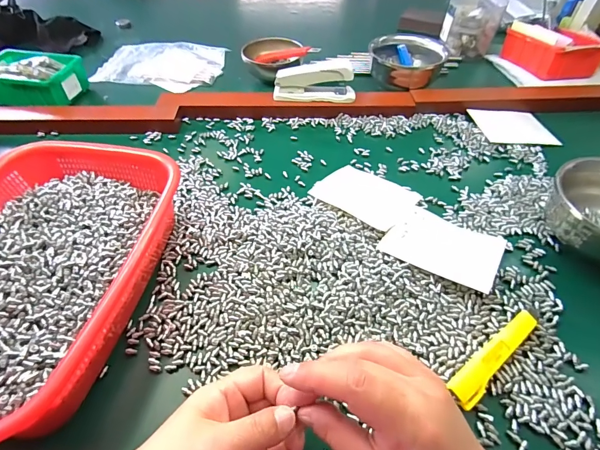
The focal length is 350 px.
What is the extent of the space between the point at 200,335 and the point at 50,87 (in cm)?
48.8

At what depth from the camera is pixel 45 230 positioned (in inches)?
13.29

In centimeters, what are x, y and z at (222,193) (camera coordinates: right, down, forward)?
(-9.9, -4.0, 43.4)

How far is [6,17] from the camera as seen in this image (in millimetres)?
740

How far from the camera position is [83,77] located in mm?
592

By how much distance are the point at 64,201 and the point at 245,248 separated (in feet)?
0.661

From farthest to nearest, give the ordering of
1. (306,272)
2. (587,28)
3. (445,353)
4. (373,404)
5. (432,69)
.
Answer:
(587,28), (432,69), (306,272), (445,353), (373,404)

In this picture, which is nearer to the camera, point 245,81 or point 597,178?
point 597,178

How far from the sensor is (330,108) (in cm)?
55.2

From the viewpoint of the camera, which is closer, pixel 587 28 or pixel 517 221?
pixel 517 221

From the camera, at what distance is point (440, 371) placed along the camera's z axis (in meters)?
0.292

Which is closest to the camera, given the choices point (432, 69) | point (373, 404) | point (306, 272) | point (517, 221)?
point (373, 404)

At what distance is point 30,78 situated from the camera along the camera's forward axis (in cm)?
54.4

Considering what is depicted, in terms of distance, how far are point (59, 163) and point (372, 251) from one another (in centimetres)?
37.1

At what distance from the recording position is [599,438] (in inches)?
10.42

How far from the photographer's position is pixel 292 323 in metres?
0.309

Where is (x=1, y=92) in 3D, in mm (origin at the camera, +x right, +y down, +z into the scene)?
(-485, -215, 544)

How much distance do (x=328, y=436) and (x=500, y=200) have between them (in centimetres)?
35.9

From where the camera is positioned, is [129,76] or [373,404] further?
[129,76]

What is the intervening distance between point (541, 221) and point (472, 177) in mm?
96

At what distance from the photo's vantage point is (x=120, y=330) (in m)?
0.296

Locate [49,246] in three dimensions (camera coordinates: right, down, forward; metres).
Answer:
(-0.243, 0.021, 0.323)

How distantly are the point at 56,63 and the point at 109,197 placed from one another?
395 mm
